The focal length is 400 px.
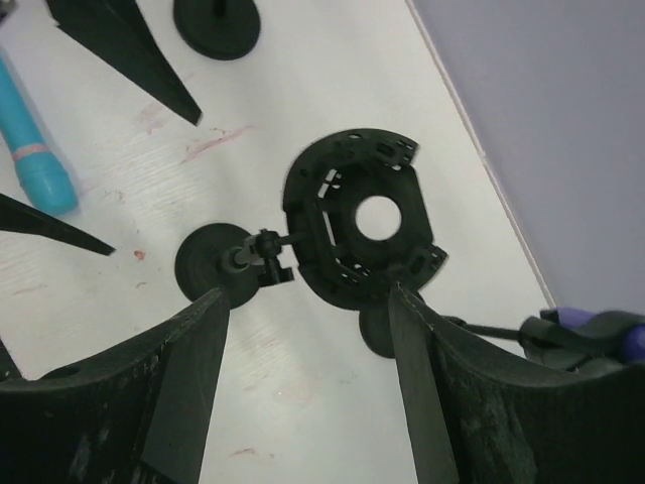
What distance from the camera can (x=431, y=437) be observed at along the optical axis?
3.65 inches

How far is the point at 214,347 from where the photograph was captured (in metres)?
0.129

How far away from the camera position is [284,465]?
502mm

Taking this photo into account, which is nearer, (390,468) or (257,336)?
(257,336)

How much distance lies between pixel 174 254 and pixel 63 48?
10.83 inches

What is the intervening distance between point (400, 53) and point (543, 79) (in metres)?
0.219

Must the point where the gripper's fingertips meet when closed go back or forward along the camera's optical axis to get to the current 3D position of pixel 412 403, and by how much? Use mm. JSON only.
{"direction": "back", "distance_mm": 36}

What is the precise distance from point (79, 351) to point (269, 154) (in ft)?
1.080

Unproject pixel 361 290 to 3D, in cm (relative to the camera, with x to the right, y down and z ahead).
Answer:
(2.1, 2.7, 22.8)

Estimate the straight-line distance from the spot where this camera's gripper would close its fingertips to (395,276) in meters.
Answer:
0.101

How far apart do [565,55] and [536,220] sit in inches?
10.24

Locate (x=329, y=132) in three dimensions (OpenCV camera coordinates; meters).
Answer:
(0.005, -0.162, 0.577)

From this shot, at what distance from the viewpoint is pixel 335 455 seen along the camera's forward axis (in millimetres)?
526

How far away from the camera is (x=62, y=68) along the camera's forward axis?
1.511 ft

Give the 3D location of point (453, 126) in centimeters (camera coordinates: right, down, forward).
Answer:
(21.4, -19.7, 66.2)

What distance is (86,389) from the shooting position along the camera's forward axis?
0.201 ft

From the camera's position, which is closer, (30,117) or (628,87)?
(30,117)

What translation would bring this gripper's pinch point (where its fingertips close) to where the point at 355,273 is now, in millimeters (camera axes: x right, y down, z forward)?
(23, -2, 82)

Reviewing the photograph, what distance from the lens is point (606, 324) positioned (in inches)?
11.33

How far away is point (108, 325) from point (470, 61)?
64.5 cm

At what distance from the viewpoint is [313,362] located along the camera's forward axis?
531mm

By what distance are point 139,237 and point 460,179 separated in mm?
491

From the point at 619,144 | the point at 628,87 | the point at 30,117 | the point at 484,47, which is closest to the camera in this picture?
the point at 30,117

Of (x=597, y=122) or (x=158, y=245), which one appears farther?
(x=597, y=122)

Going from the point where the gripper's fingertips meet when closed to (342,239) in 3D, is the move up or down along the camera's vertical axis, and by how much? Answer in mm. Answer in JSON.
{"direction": "up", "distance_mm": 23}

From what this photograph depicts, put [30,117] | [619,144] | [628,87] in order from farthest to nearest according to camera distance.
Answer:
[619,144]
[628,87]
[30,117]

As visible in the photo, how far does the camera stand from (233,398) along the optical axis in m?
0.488
